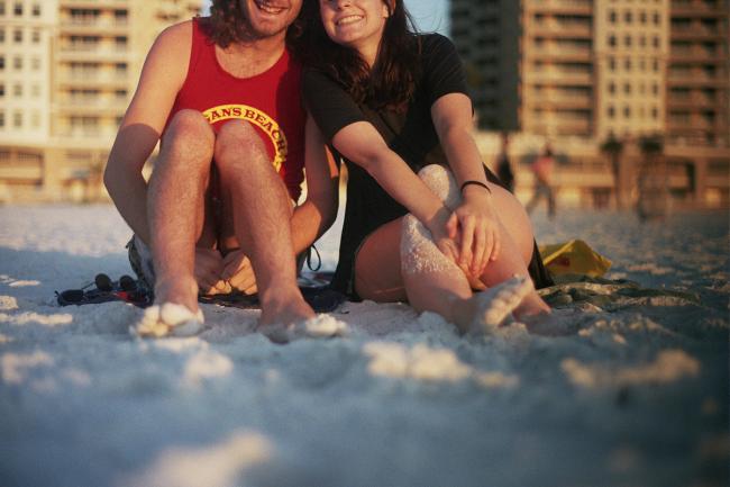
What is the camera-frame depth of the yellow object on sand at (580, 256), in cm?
344.3
